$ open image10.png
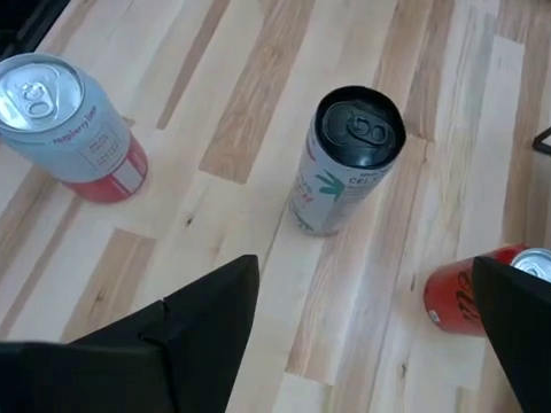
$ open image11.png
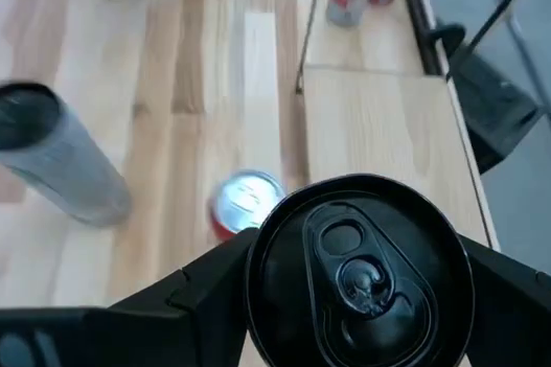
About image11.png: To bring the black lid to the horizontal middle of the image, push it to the left.
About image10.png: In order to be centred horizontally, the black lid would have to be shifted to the left.
